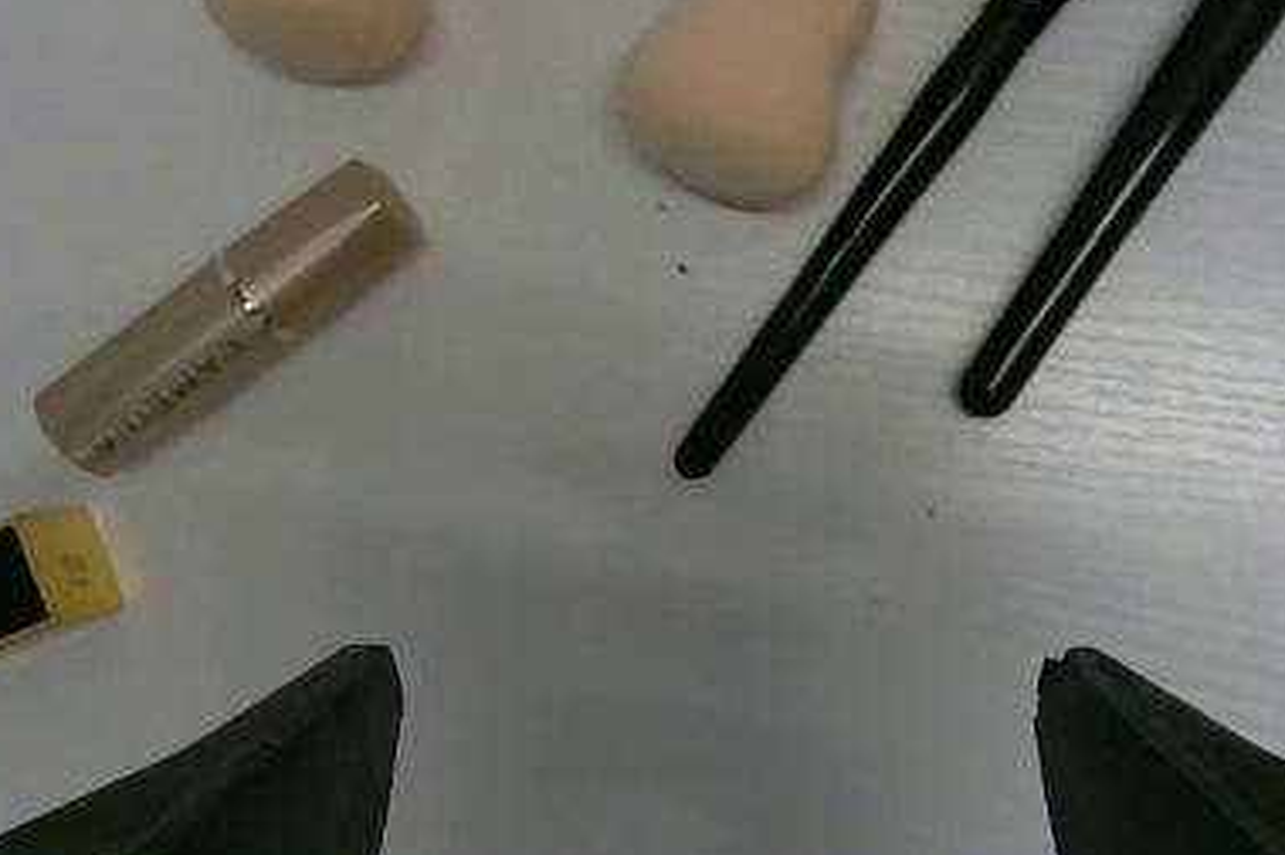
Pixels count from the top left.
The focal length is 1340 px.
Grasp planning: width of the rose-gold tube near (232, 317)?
2.1 cm, roughly.
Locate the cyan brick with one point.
I can't find the cyan brick in this picture.
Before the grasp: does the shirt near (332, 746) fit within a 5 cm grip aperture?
No shirt in view, so I can't say.
